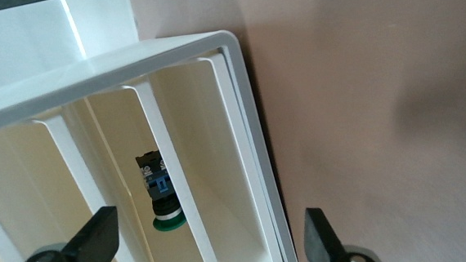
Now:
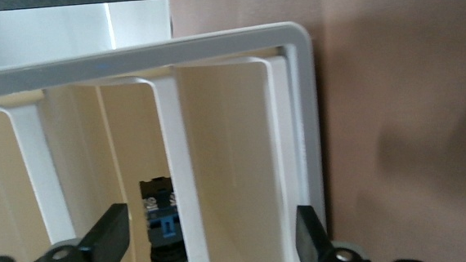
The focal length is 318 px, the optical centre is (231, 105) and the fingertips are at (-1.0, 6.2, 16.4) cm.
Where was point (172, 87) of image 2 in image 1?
[148, 88]
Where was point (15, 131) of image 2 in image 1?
[52, 135]
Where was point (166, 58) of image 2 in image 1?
[141, 69]
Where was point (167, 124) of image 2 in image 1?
[150, 117]
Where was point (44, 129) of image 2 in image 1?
[69, 130]
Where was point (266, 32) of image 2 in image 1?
[207, 40]
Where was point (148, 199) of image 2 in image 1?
[144, 168]
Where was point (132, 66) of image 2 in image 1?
[119, 79]
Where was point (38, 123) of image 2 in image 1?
[65, 126]
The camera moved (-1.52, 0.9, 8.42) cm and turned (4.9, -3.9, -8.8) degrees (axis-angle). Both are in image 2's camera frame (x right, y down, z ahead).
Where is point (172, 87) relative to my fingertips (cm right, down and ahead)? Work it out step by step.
In image 1: (148, 88)
Lens distortion: small
With the camera's turn undone = (148, 88) rotated by (-4.9, 3.9, 8.8) degrees = (172, 105)
Disparity in y = 105 − 87 = 18 px
Pixels from centre = 105 − 105 = 0 px
Depth = (focal length × move down − pixels from centre × move ahead) / disparity = (318 × 0.9 − 0 × 8.42) / 18 = (286.2 − 0) / 18 = 286.2 / 18 = 15.9 cm
Right of the camera = (x − centre x) × depth / focal length = (172 − 231) × 15.9 / 318 = -3.0 cm
Down from the camera = (y − centre y) × depth / focal length = (87 − 105) × 15.9 / 318 = -0.9 cm
From the fingertips = (right, down, depth) − fingertips = (-3.0, -0.9, 15.9) − (-1.0, 6.2, 16.4) = (-2.0, -7.1, -0.5) cm
Would the fingertips close on that exact spot? no
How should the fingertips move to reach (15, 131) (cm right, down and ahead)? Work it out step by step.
In image 1: (52, 135)
Lens distortion: small
With the camera's turn undone = (52, 135) rotated by (-4.9, 3.9, 8.8) degrees = (74, 136)
Disparity in x = 74 − 15 = 59 px
Pixels from centre = 74 − 231 = -157 px
Depth = (focal length × move right − pixels from centre × move ahead) / disparity = (318 × (-1.52) − (-157) × 8.42) / 59 = (-483.36 − (-1321.94)) / 59 = 838.58 / 59 = 14.2 cm
Right of the camera = (x − centre x) × depth / focal length = (15 − 231) × 14.2 / 318 = -9.6 cm
Down from the camera = (y − centre y) × depth / focal length = (131 − 105) × 14.2 / 318 = 1.2 cm
From the fingertips = (right, down, depth) − fingertips = (-9.6, 1.2, 14.2) − (-1.0, 6.2, 16.4) = (-8.6, -5.0, -2.2) cm
Would the fingertips close on that exact spot? no
